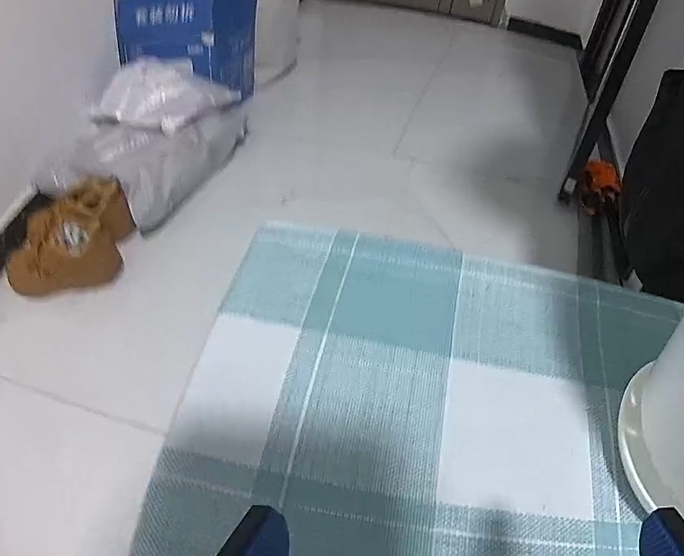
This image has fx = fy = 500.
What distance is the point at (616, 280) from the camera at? 32.9 inches
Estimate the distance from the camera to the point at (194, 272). 34.3 inches
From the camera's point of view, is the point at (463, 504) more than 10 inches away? No
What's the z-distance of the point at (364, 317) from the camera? 9.9 inches
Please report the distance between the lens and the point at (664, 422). 6.3 inches
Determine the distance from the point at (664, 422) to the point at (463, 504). 3.5 inches
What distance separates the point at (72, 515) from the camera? 22.2 inches
